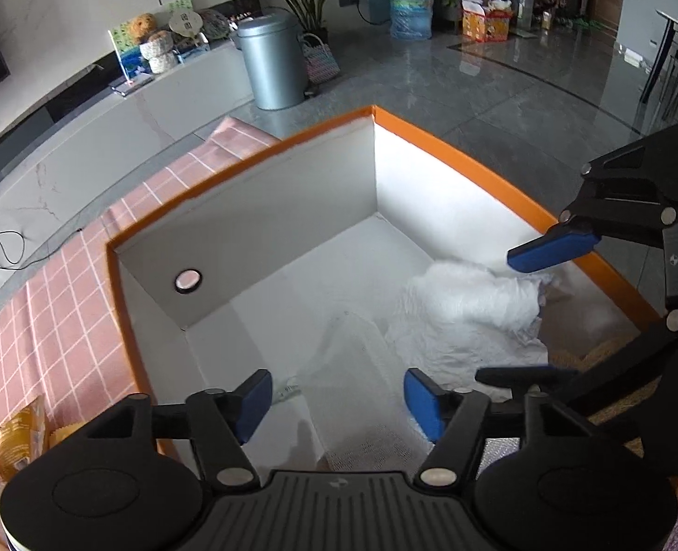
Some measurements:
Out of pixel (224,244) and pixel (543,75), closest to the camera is pixel (224,244).
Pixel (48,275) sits 0.320 m from the camera.
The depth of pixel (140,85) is 1.051 m.
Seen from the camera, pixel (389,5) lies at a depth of 1.758 m.
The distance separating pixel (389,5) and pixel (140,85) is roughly 1.667 m.
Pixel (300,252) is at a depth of 0.286 m.
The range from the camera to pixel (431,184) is 0.243 m.
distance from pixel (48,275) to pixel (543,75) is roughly 2.224 m
